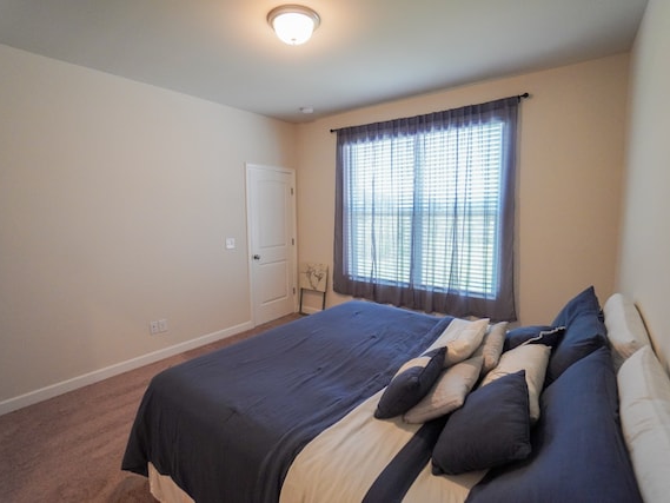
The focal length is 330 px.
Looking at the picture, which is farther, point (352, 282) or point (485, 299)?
point (352, 282)

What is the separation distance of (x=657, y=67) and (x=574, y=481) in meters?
2.03

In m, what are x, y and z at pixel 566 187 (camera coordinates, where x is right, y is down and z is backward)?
(1.99, -0.55, -2.87)

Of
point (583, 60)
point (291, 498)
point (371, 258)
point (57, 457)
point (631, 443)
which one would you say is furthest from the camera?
point (371, 258)

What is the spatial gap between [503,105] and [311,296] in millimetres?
3206

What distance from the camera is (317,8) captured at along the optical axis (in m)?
1.98

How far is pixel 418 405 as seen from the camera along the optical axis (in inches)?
51.5

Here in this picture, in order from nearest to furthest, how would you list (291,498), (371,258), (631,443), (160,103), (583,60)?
(631,443) < (291,498) < (583,60) < (160,103) < (371,258)

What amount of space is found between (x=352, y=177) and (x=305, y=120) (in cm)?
108

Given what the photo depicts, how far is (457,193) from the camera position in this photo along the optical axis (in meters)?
3.30

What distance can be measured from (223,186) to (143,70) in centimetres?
131

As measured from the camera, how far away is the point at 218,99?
3520 mm

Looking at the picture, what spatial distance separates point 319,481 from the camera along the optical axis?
106 cm

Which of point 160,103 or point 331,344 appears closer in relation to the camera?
point 331,344

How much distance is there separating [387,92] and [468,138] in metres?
0.93

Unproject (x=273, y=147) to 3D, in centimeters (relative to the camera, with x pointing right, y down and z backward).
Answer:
(-79, -134, -429)

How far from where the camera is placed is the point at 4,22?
2.07m

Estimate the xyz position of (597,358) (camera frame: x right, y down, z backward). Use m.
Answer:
(0.98, 0.40, -1.24)

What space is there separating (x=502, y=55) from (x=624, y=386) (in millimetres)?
2540

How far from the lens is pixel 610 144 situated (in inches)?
105

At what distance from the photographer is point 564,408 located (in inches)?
41.0

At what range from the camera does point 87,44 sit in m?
2.34
